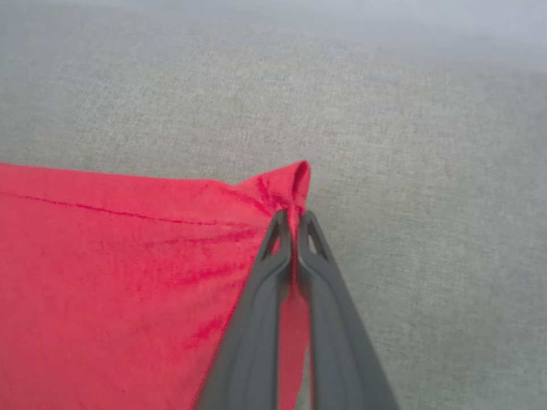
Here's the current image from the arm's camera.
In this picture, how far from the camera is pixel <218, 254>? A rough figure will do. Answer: I'd estimate 17cm.
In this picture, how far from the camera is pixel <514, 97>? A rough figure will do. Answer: I'd estimate 20cm.
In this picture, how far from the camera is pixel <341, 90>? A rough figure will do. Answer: I'd estimate 21cm.
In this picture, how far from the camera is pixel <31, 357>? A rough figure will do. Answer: I'd estimate 17cm.
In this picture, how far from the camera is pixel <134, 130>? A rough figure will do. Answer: I'd estimate 21cm.
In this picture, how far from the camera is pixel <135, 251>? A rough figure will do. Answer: I'd estimate 18cm.
